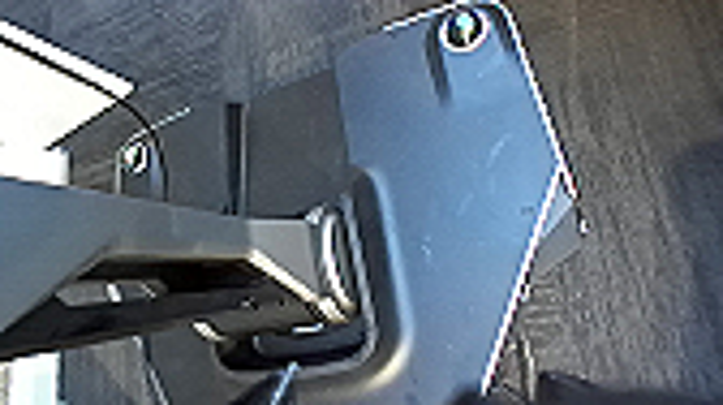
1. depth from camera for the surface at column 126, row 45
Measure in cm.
94.8 centimetres.
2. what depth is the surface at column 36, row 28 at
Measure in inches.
41.4 inches.
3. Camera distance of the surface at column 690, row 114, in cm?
56.8 centimetres.
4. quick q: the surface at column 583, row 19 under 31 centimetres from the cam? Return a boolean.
False
